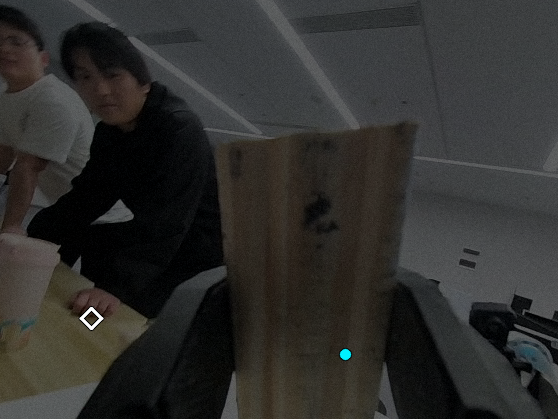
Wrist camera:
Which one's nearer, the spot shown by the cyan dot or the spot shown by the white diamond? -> The spot shown by the cyan dot
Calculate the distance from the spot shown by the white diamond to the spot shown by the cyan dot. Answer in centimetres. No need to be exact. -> About 82 centimeters
